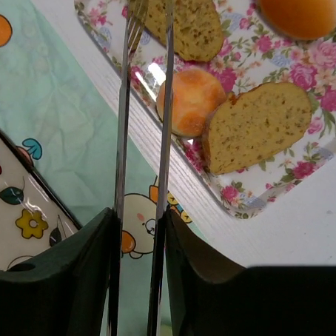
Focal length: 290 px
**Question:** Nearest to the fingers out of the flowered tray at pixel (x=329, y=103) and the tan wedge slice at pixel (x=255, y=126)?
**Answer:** The answer is the tan wedge slice.

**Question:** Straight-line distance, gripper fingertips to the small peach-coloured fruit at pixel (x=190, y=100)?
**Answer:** Close to 15.9 cm.

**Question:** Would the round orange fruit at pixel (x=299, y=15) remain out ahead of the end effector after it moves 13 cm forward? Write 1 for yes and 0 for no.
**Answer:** 1

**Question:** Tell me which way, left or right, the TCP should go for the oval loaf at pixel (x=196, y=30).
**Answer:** Hmm, right.

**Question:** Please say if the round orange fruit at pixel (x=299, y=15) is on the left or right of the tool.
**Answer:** Confirmed: right.

